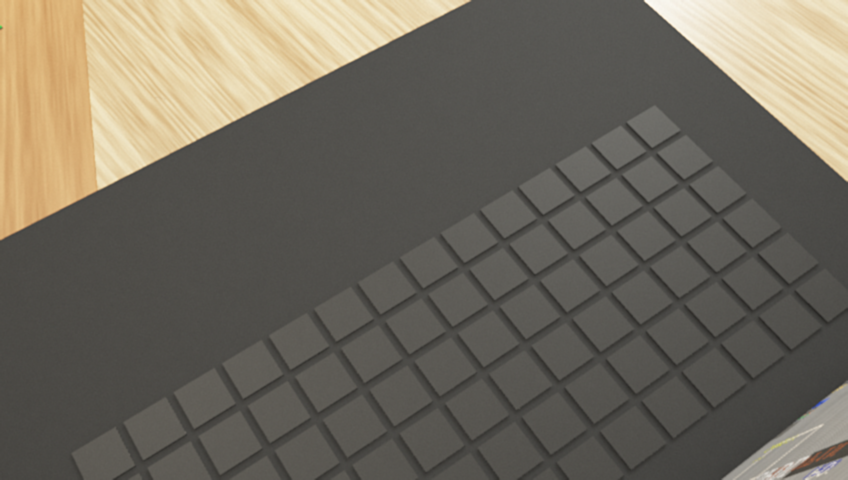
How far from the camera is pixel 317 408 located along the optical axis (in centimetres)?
29.5

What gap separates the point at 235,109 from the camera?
0.38m

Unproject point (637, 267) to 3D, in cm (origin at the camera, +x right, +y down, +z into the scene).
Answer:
(8.1, 1.0, 32.4)

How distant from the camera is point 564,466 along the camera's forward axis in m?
0.28

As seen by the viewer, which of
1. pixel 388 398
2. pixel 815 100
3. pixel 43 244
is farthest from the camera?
pixel 815 100

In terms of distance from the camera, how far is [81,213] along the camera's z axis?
1.103 ft

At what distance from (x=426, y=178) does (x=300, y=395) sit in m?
0.10

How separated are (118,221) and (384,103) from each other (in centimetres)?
11.8

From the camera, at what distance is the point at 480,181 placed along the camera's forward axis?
344 millimetres

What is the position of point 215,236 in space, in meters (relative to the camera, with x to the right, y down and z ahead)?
(-0.081, -0.001, 0.331)

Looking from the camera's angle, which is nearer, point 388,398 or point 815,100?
point 388,398

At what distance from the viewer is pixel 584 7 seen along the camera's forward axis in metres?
0.39

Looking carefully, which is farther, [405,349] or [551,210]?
[551,210]

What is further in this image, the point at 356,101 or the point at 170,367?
the point at 356,101

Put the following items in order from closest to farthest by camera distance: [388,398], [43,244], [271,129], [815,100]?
[388,398] < [43,244] < [271,129] < [815,100]

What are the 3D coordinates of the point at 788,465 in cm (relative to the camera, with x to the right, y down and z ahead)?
(9.0, 5.6, 21.1)

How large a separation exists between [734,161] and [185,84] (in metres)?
0.24

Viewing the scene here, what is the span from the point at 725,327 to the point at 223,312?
0.603 feet

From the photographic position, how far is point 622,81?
0.37 m

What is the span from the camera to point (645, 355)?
0.30m

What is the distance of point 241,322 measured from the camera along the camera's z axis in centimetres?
31.3

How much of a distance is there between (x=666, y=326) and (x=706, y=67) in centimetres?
12.9

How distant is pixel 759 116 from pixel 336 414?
21.5 centimetres
